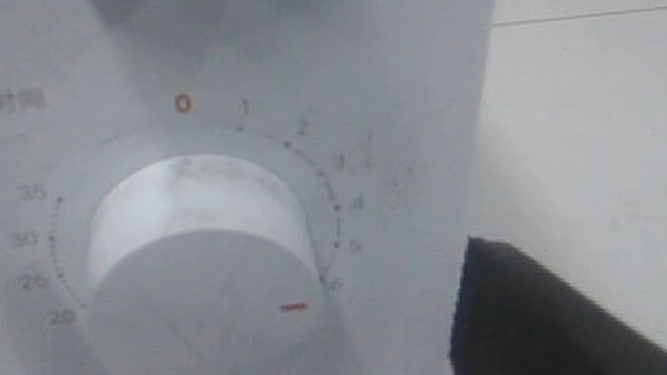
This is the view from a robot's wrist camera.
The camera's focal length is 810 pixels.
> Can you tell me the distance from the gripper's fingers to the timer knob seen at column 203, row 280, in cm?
Roughly 0.5 centimetres.
